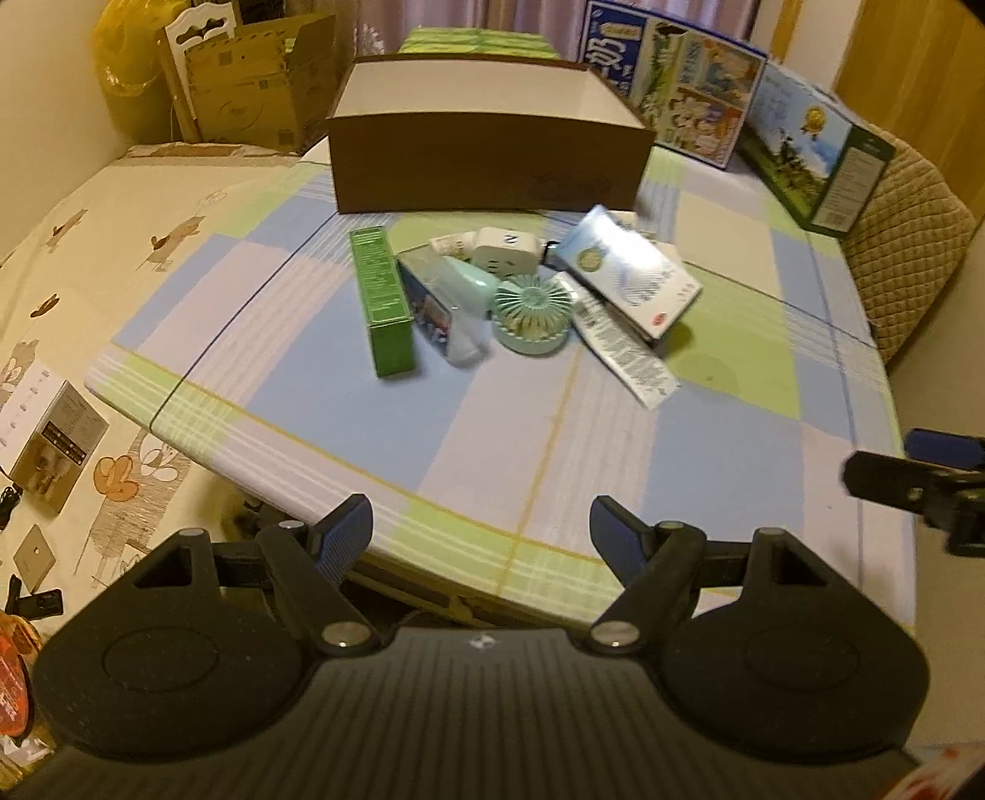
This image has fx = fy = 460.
Operator: For the quickest grab of the cardboard box @ x=253, y=80, should the gripper parked at the left or right edge of the picture be used?
Robot: Left
Operator: Would the green box @ x=382, y=300 fit inside a box that only just holds the open brown box @ x=487, y=165?
Robot: Yes
Operator: Sweeping sideways from the photo's centre, which direction gets you to the cardboard box @ x=253, y=80 before you hit the edge, right or left?
Robot: Left
